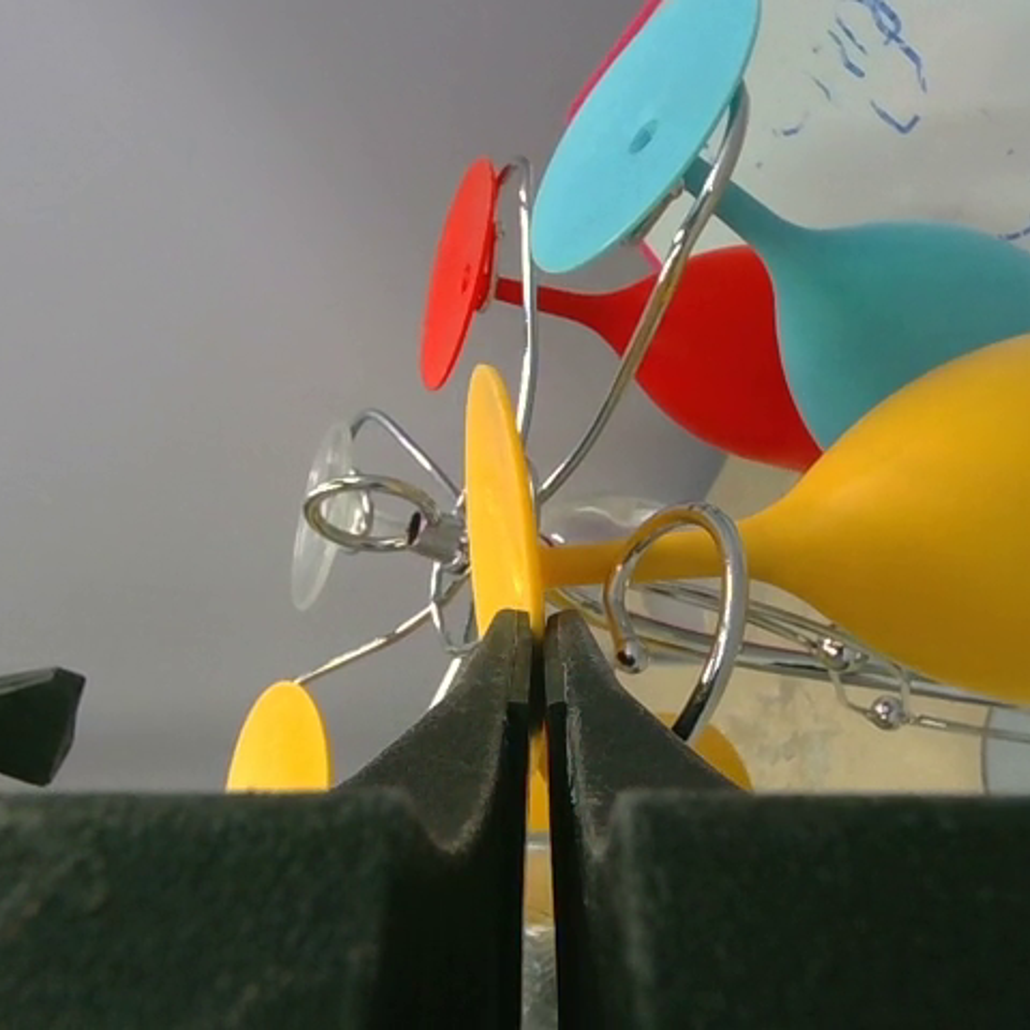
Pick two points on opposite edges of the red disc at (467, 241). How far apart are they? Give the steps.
Real size ≈ 7.1 cm
Edge pixels: (436, 388), (485, 159)
Apparent size = sqrt((485 - 436)^2 + (388 - 159)^2) = 234 px
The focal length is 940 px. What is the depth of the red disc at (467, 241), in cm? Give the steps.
Distance from the camera = focal length * real size / apparent size = 940 * 7.1 / 234 = 28.5 cm
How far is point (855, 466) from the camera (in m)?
0.174
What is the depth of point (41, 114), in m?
0.558
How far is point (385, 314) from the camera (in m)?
0.659
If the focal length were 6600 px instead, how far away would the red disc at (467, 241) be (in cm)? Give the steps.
Distance from the camera = focal length * real size / apparent size = 6600 * 7.1 / 234 = 200.3 cm
